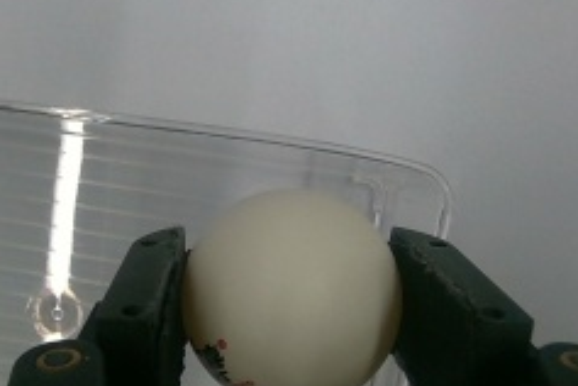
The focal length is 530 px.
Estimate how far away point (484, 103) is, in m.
0.210
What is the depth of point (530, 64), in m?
0.207
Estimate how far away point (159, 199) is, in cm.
22.2
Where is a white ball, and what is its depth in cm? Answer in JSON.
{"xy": [293, 301], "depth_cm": 7.4}
